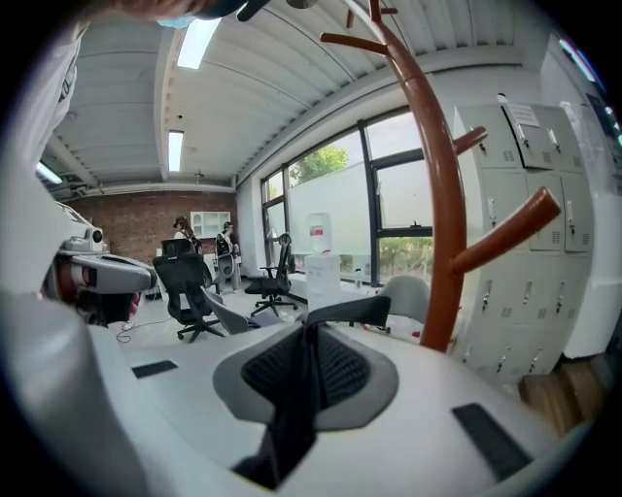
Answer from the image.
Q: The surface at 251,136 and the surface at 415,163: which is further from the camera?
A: The surface at 251,136.
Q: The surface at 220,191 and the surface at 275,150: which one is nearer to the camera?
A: The surface at 275,150.
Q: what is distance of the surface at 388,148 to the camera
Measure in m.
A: 1.46m.
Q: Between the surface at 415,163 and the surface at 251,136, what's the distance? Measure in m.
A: 2.56m.
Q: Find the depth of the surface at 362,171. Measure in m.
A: 1.73m.
